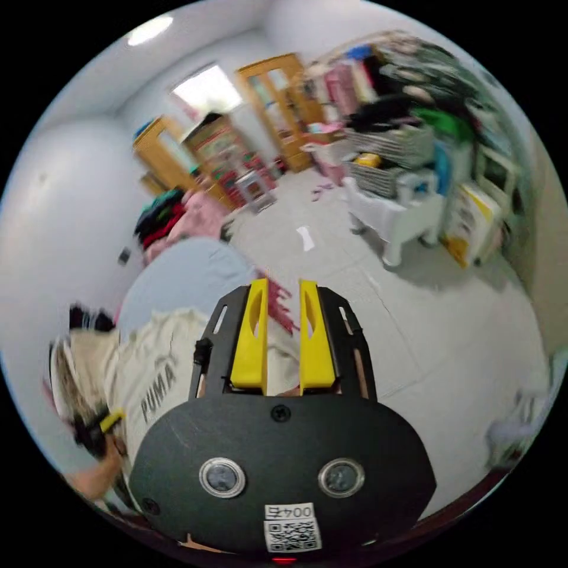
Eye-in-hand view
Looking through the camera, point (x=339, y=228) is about 1.45m away.
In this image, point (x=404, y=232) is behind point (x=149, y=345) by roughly 0.42m.
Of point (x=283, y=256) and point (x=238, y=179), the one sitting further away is point (x=238, y=179).
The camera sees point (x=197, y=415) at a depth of 0.04m.
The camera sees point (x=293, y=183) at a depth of 2.26m.
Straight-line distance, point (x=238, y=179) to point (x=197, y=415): 2.54m.
